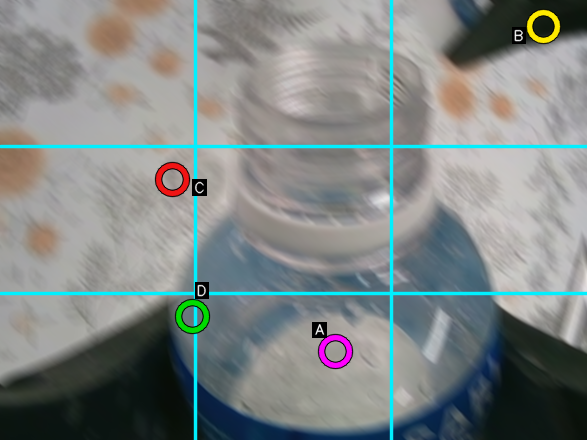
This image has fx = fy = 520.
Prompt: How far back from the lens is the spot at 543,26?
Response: 182 mm.

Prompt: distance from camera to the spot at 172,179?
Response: 341 mm.

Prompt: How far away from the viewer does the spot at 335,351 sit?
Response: 83 mm.

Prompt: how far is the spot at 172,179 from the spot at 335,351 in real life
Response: 275 mm.

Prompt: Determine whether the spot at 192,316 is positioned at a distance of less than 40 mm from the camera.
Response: No.

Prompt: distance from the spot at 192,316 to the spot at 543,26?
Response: 164 mm.

